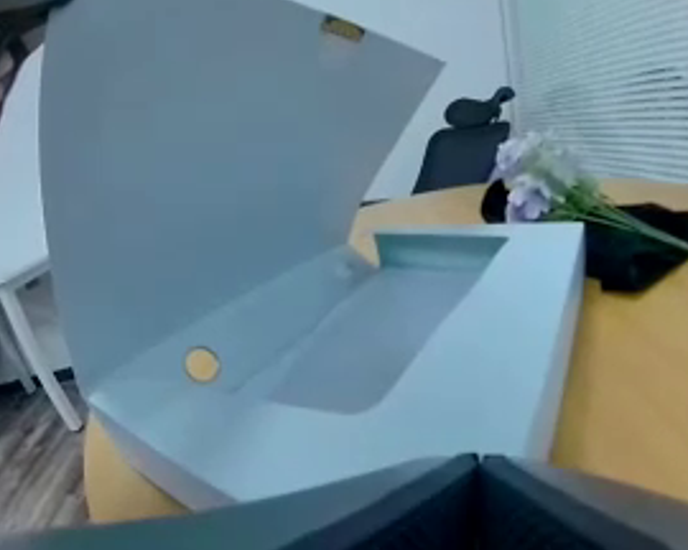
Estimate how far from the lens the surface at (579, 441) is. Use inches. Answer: 6.5 inches
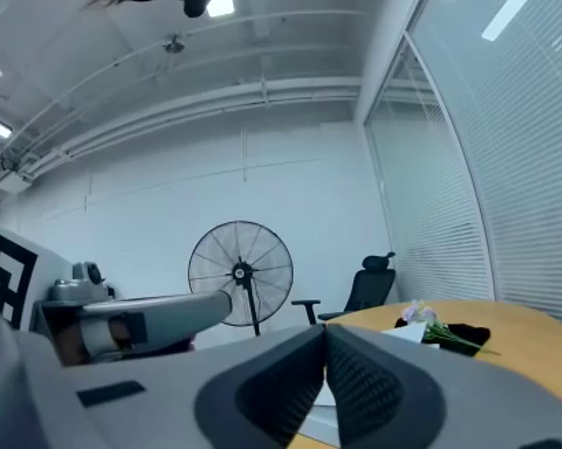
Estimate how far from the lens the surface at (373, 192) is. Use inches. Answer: 77.5 inches
